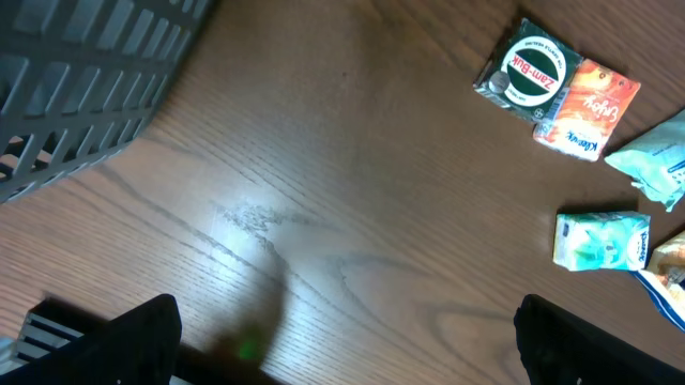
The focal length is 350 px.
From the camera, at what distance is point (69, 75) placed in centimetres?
16.1

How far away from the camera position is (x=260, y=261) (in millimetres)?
342

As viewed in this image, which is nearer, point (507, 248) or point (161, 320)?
point (161, 320)

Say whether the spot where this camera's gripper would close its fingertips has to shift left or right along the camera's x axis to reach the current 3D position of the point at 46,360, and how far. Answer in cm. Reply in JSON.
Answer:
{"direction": "left", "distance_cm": 5.4}

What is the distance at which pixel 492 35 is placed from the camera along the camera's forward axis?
0.992 ft

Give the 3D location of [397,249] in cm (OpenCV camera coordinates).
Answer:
(5.2, 5.6, 34.4)

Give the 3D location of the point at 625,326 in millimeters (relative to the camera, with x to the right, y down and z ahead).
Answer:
(305, 145, 373)

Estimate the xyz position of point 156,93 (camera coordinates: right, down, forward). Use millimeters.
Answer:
(-151, -80, 278)

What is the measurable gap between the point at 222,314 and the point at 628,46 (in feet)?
1.51

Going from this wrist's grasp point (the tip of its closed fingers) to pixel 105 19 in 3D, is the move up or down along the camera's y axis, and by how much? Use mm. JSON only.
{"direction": "up", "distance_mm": 117}

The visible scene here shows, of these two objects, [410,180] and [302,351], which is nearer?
[410,180]

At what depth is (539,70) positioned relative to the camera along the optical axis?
28.7cm

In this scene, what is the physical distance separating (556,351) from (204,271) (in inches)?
12.92

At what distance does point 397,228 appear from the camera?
0.34m

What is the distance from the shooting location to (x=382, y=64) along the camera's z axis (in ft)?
1.00

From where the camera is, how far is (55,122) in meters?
0.17

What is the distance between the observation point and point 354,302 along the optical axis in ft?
1.17

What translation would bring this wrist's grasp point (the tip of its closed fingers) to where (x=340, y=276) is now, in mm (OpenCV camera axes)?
(-3, 50, 253)

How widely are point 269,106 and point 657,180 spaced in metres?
0.35

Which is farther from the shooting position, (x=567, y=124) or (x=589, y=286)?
(x=589, y=286)

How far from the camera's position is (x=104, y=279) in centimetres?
34.1

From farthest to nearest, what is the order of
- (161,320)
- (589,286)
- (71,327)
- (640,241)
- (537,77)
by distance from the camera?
(589,286) → (71,327) → (640,241) → (537,77) → (161,320)

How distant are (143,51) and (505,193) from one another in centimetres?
31.8

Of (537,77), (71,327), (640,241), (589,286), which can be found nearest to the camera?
(537,77)

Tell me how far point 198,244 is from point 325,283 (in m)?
0.13

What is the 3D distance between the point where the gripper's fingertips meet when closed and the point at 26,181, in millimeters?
184

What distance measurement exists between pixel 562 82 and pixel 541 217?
12.9cm
